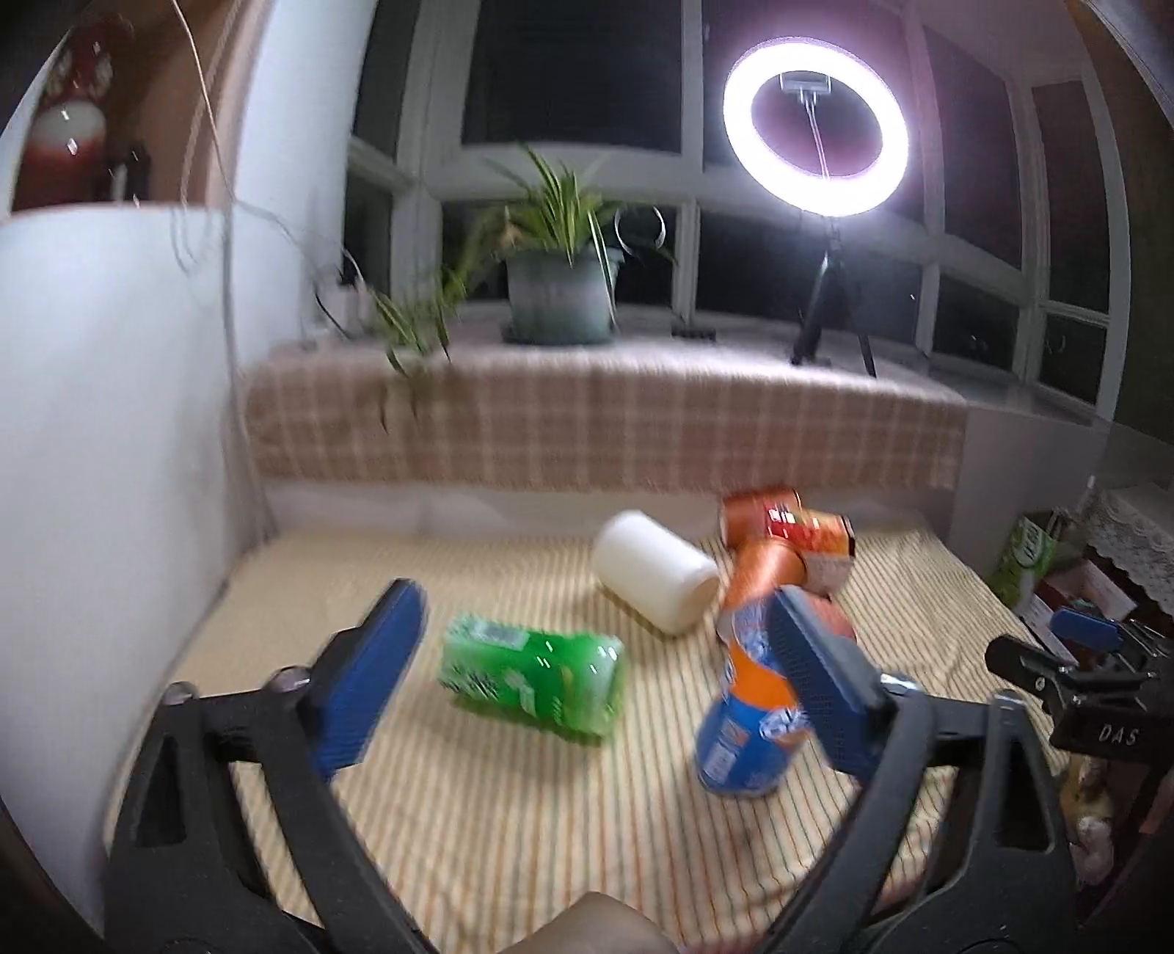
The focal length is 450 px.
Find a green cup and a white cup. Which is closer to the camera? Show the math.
Green cup: at (536, 683), depth ≈ 24.9 cm
White cup: at (657, 573), depth ≈ 34.4 cm
Compare the depths: 24.9 < 34.4
Closer: green cup
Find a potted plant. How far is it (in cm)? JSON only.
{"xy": [562, 287], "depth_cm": 49.0}
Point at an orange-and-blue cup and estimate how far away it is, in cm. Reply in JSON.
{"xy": [749, 720], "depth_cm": 19.0}
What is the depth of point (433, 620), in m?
0.36
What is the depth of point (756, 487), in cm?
48.9
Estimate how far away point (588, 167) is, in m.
0.97
